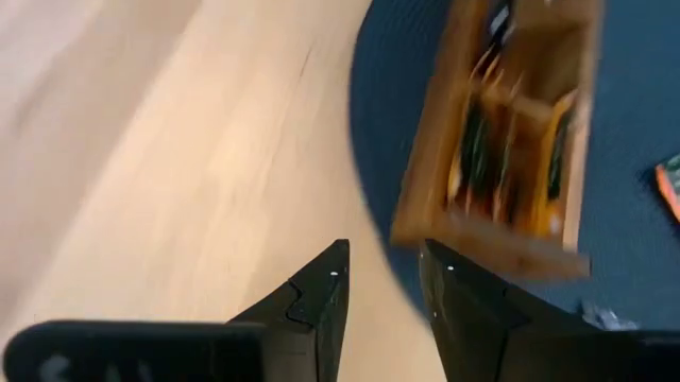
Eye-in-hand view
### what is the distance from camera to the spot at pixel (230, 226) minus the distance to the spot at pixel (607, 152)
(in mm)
-71

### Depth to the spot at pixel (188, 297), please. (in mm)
163

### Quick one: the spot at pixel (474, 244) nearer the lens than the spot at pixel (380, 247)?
yes

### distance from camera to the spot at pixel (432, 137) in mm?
187

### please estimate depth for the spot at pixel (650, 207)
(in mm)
242

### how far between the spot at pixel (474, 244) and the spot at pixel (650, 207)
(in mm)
175

